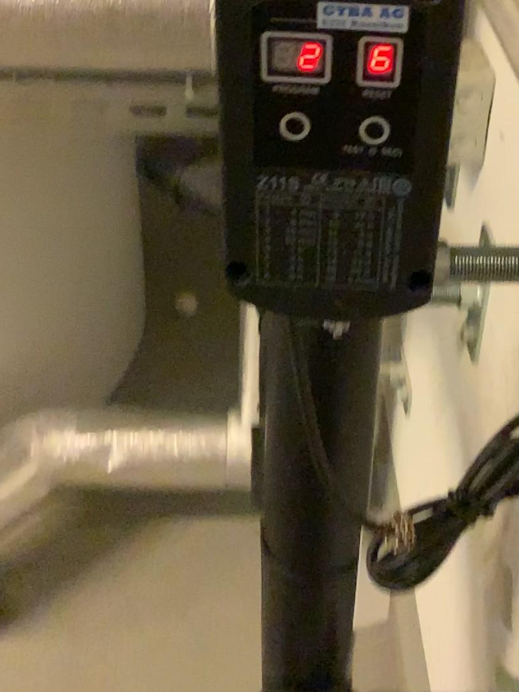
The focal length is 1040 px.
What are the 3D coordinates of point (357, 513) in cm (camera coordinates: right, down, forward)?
(5, 9, 56)

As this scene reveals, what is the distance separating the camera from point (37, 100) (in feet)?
3.80

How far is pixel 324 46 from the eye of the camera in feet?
0.97

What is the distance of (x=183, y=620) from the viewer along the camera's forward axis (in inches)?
52.0

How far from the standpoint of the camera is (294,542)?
25.3 inches

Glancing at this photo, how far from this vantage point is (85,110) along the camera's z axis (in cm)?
128

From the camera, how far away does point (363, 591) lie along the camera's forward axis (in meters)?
0.83

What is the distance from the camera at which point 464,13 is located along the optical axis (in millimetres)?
799

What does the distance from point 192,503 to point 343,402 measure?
95 centimetres

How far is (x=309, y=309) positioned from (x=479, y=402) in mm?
454

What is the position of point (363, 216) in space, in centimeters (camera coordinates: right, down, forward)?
(3, -4, 33)

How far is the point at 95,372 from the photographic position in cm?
159

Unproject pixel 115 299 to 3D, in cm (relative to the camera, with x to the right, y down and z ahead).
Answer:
(-22, -7, 162)

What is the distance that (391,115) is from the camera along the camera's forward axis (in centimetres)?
30

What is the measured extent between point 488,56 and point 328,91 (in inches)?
21.1
